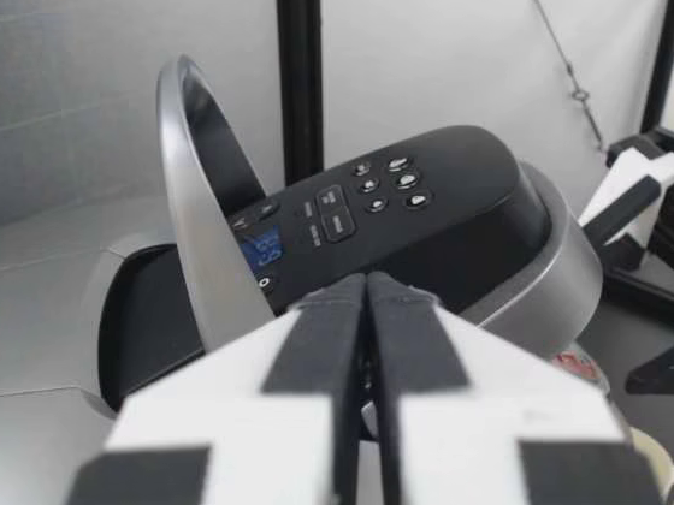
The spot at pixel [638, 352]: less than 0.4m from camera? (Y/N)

N

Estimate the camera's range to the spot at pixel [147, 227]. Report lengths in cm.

approx. 34.0cm

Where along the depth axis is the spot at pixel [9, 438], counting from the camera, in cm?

approx. 22.7cm

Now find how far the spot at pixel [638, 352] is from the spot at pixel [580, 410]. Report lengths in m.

approx. 0.716m

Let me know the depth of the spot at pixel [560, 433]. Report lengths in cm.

approx. 6.1cm

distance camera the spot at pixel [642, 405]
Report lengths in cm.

approx. 65.9cm

